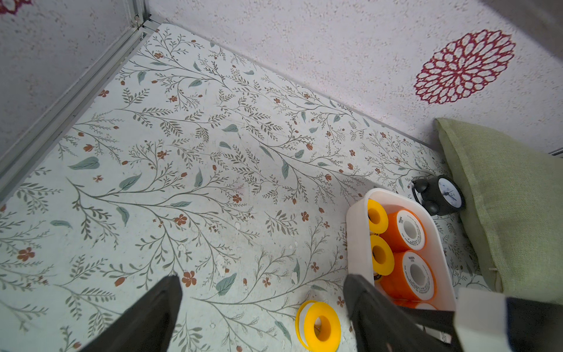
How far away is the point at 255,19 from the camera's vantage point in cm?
42.8

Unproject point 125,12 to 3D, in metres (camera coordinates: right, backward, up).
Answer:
(-0.305, -0.422, 0.327)

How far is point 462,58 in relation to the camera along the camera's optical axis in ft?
1.411

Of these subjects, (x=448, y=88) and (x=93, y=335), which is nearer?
(x=93, y=335)

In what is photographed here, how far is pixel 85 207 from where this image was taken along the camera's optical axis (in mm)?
255

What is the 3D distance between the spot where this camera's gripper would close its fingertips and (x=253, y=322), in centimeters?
21.4

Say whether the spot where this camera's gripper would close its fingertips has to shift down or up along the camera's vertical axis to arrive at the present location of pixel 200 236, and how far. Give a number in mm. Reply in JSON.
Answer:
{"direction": "down", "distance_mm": 33}

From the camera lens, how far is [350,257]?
32.7 cm

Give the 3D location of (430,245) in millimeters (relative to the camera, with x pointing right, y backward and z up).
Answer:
(293, -355, -121)

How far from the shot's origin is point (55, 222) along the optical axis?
9.41 inches

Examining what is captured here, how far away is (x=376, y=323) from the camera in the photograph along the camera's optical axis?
0.243 ft

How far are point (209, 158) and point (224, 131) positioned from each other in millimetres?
61

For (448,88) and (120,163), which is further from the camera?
(448,88)

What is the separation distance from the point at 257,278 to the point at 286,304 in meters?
0.054

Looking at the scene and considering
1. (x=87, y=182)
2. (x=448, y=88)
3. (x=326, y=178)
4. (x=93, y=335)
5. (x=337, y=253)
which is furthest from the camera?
(x=448, y=88)

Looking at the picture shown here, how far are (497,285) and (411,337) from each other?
0.500 metres

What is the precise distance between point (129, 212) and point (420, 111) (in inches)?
27.62

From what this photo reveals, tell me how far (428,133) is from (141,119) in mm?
748

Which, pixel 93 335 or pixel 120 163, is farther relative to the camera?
pixel 120 163

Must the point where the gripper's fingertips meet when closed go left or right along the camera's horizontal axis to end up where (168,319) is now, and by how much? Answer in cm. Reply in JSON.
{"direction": "left", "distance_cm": 4.3}

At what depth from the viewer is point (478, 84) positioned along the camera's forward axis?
46.9 cm

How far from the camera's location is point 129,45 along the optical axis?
386 mm

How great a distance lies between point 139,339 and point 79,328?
23.7cm

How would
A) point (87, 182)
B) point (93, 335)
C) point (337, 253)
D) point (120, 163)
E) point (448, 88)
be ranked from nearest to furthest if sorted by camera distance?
point (93, 335), point (87, 182), point (120, 163), point (337, 253), point (448, 88)

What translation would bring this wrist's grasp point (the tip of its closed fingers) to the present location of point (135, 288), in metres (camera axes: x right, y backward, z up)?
(-0.159, -0.143, -0.078)

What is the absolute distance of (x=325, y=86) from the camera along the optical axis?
1.718ft

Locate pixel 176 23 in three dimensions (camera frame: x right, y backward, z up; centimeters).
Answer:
(-21.1, -45.7, 32.7)
